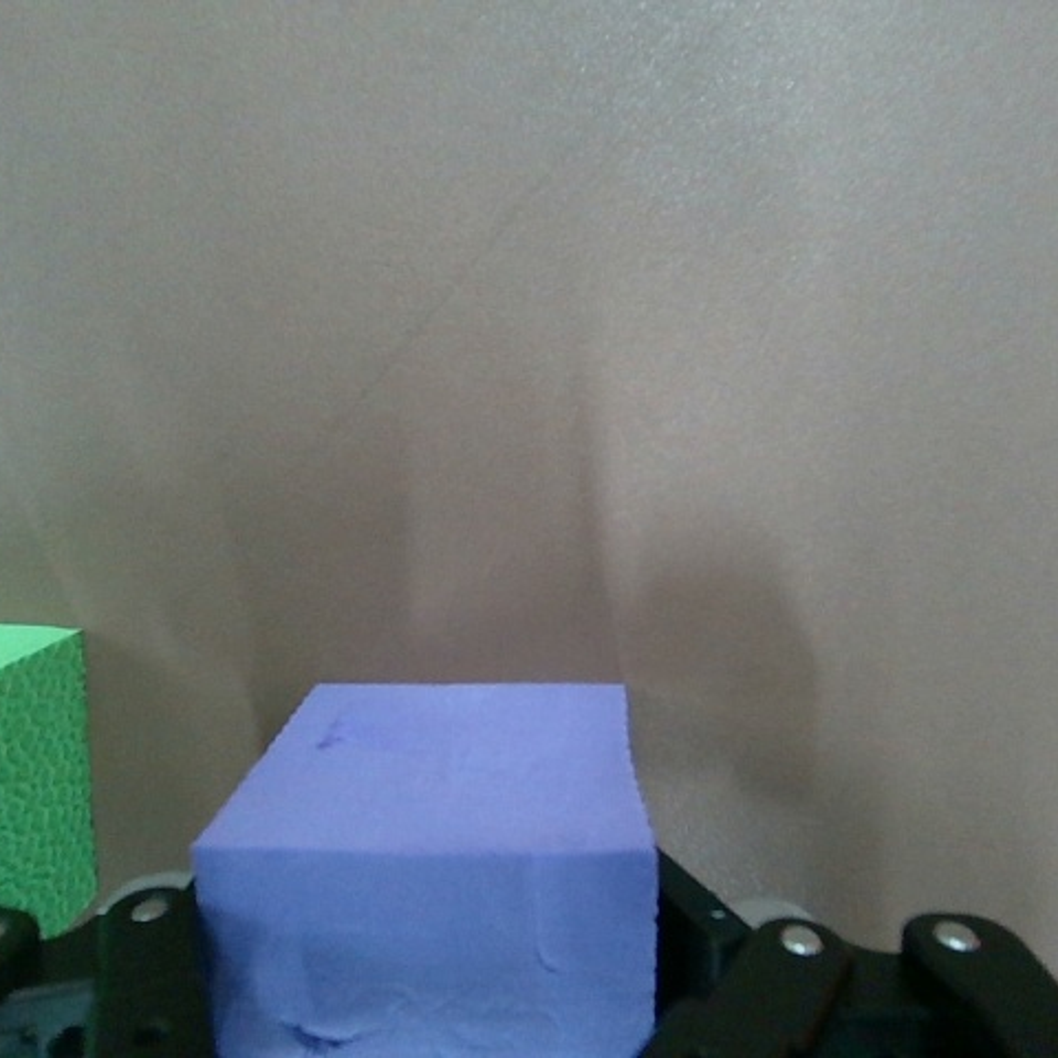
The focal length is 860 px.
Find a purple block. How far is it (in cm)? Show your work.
Pixel: (430, 869)
Endpoints: (197, 871), (655, 871)
Apparent size = 655 - 197 = 458 px
True size ~ 5.8 cm
Distance = focal length * true size / apparent size = 860 * 5.8 / 458 = 10.9 cm
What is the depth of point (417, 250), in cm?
15.1
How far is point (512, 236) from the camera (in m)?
0.15
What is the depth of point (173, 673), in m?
0.17
